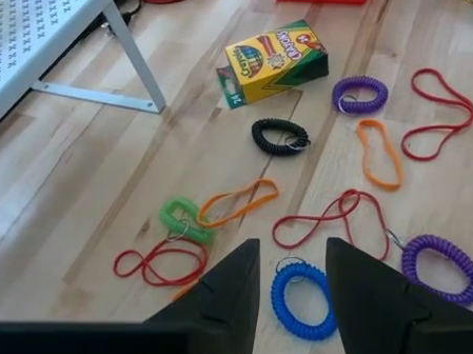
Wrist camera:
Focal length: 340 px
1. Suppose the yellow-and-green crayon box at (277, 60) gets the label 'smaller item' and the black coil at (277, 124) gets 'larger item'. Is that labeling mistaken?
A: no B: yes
B
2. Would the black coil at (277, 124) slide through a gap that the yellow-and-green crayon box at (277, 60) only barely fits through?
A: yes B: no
A
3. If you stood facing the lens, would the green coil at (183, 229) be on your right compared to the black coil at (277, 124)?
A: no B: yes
B
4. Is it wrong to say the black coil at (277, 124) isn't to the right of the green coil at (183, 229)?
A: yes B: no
A
